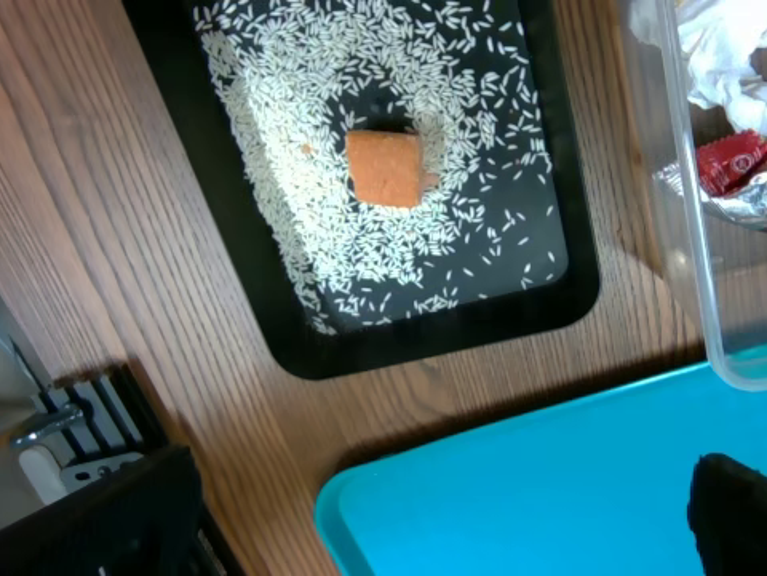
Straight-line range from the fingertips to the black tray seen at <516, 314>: 8in.
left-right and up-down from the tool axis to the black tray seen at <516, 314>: 2in right / 3in down.
